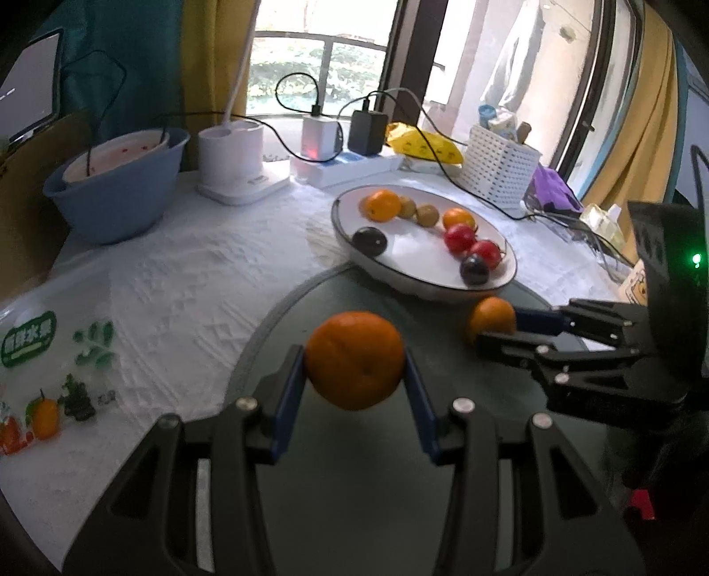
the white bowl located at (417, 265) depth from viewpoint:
0.23 metres
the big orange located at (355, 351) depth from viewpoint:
0.10 metres
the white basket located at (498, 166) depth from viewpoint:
0.33 metres
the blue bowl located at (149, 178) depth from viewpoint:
0.17 metres
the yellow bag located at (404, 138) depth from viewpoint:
0.39 metres
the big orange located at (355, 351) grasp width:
0.04 metres
